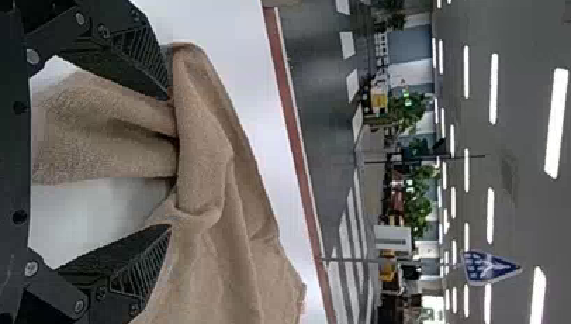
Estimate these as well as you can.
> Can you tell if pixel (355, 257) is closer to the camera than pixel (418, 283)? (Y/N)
Y
